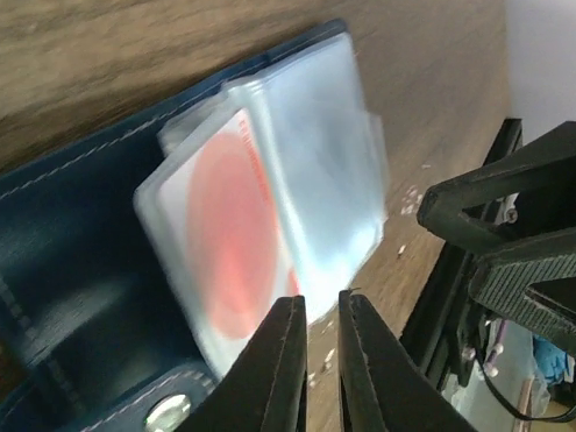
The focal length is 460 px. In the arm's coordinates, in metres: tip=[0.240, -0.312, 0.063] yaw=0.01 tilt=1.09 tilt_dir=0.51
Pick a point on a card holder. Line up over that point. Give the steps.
Card holder: pixel (50, 248)
Going straight down, the gripper lands at: (204, 298)
Gap right in the image ≈ -0.030 m
Gap up in the image ≈ 0.016 m
Image right, in the arm's axes = (cos(yaw), sin(yaw)) = (cos(0.01), sin(0.01)) = (1.000, 0.010)
Image up, in the arm's axes = (-sin(yaw), cos(yaw)) = (-0.010, 1.000)
Move = gap right · image right + gap up · image up = -0.030 · (1.000, 0.010) + 0.016 · (-0.010, 1.000) = (-0.030, 0.016) m
Goal = tip + move = (0.240, -0.312) + (-0.030, 0.016) = (0.210, -0.296) m
Length of the move = √((-0.030)² + 0.016²) = 0.034 m
Lined up before the move (within 0.02 m)? 0.034 ≥ 0.02, so no
